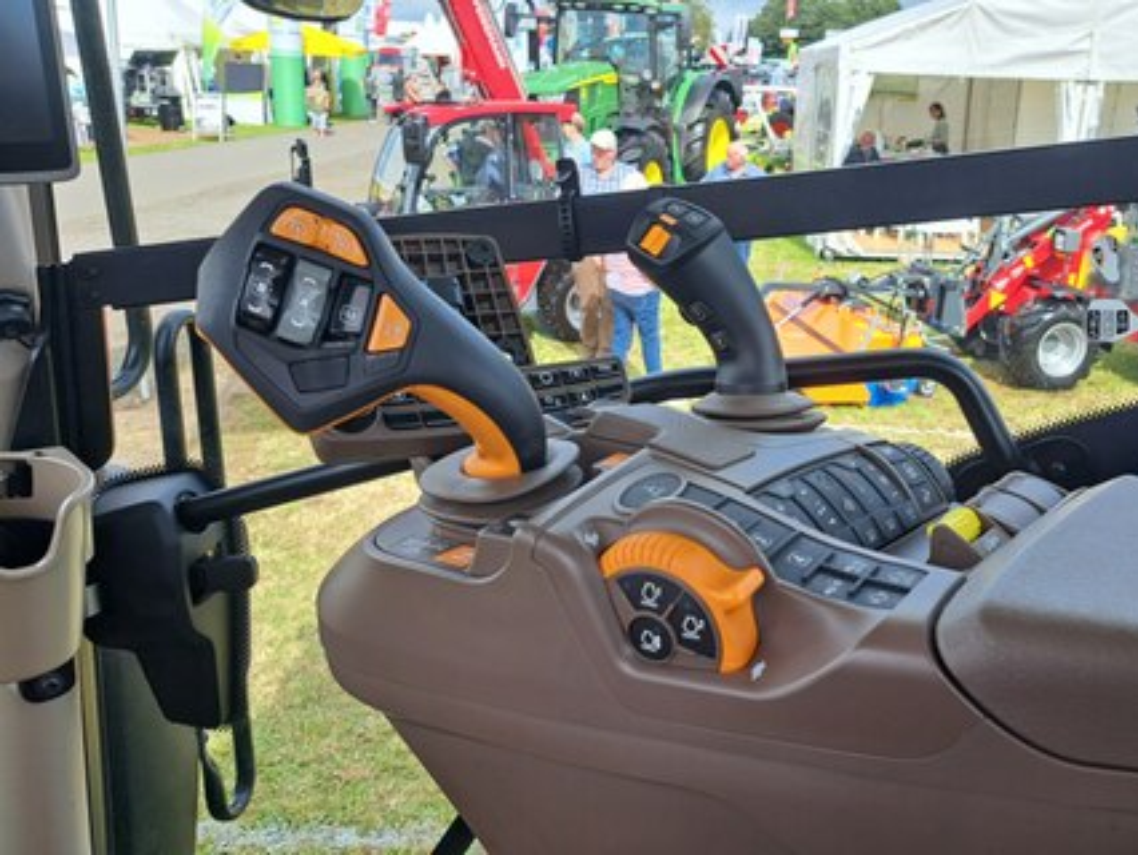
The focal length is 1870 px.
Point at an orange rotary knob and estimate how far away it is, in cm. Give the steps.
Pixel: (685, 599)
Edges: (610, 549), (757, 645)
Apparent size = sqrt((757 - 610)^2 + (645 - 549)^2) = 176 px
True size ≈ 8.8 cm
Distance from the camera = focal length * true size / apparent size = 1870 * 8.8 / 176 = 93.5 cm
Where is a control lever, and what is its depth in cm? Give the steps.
Pixel: (364, 340)
Edges: (223, 239), (556, 474)
Apparent size = sqrt((556 - 223)^2 + (474 - 239)^2) = 408 px
True size ≈ 20.7 cm
Distance from the camera = focal length * true size / apparent size = 1870 * 20.7 / 408 = 94.9 cm
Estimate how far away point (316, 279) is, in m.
0.943
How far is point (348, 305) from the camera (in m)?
0.944
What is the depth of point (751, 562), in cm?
93.3
